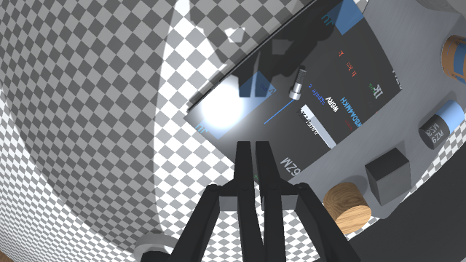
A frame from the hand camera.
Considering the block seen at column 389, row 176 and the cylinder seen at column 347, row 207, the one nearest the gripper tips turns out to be the cylinder.
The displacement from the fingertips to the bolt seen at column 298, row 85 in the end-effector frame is 3.9 centimetres right, 3.0 centimetres up and 5.0 centimetres forward.
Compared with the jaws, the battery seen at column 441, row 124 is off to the right.
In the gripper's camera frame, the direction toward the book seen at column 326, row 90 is up.
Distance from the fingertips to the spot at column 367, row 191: 21.7 centimetres.
